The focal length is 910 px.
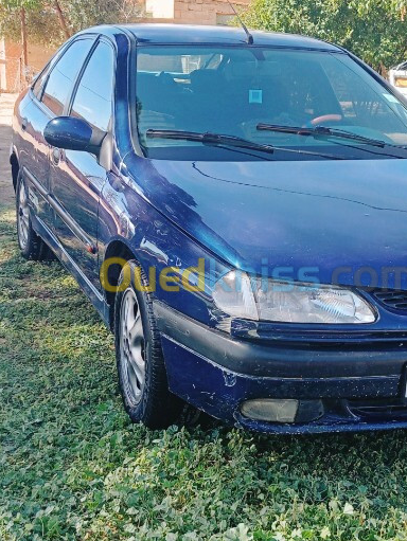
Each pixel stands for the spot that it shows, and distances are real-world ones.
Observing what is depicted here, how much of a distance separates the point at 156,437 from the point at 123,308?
0.57 m

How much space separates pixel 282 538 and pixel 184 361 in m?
0.69

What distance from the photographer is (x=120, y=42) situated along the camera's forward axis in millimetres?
4500

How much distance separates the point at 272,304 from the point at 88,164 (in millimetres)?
1631

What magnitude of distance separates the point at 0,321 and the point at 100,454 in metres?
1.83

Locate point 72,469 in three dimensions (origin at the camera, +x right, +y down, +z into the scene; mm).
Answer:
(-466, 712, 3276)

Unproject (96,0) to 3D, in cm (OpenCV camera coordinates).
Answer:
(-273, -697, 2368)

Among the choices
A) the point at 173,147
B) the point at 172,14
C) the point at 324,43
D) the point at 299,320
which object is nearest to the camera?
the point at 299,320

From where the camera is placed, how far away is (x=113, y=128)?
13.1 feet

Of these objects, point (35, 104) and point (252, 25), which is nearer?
point (35, 104)

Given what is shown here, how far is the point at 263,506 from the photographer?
3.01 meters

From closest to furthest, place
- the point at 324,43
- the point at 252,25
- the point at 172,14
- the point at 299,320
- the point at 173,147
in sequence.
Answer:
the point at 299,320 < the point at 173,147 < the point at 324,43 < the point at 252,25 < the point at 172,14

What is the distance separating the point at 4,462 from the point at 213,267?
1.09m

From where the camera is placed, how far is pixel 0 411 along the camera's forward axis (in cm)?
381

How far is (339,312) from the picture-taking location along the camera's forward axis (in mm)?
2902

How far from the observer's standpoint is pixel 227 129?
157 inches

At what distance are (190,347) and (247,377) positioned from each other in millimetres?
271

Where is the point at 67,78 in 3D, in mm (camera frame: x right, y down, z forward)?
(-774, -1094, 5246)

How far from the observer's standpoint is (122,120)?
3.99 meters

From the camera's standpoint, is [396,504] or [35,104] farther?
[35,104]

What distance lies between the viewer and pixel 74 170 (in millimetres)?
4443

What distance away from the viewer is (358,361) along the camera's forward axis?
2861 millimetres

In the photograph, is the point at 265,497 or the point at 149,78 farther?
the point at 149,78
